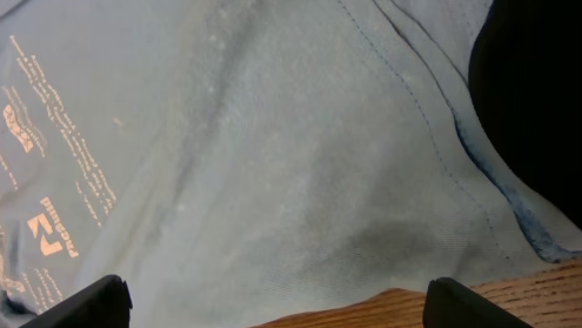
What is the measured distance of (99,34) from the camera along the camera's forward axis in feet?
0.69

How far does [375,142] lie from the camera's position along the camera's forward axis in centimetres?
15.0

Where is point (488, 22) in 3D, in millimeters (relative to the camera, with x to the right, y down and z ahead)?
(60, -43, 118)

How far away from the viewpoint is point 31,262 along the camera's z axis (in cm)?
36.6

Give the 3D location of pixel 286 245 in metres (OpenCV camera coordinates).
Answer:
(-0.002, 0.040, 0.190)

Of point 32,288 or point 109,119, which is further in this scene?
point 32,288

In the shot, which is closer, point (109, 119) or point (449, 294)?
point (449, 294)

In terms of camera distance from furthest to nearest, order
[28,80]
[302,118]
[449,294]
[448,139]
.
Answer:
[28,80] → [302,118] → [448,139] → [449,294]

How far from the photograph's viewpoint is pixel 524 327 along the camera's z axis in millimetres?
68

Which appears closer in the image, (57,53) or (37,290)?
(57,53)

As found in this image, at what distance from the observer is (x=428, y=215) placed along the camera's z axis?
0.15 m

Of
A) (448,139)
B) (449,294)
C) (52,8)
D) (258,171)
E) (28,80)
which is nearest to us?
(449,294)

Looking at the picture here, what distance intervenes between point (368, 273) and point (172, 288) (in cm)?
14.5

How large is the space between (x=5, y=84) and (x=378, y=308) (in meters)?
0.31

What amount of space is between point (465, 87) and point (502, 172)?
31mm

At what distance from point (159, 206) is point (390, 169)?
0.484ft

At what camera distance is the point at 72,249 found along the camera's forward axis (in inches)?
12.26

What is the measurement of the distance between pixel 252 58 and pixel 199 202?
9.0cm

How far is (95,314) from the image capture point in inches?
3.03

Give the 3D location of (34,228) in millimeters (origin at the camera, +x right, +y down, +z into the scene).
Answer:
(-233, 59, 336)

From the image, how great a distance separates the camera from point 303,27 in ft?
0.49

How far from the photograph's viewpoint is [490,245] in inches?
5.54

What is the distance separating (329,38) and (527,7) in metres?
0.06
